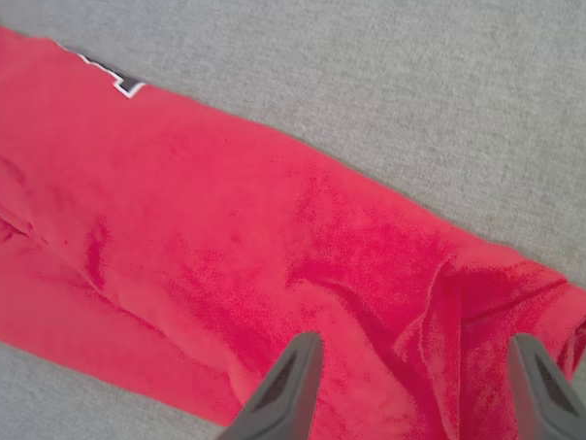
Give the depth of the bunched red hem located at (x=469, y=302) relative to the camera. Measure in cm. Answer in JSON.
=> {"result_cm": 16.0}
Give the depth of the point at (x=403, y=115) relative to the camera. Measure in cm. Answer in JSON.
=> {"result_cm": 21.5}
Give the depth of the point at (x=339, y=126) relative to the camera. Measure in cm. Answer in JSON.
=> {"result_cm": 22.6}
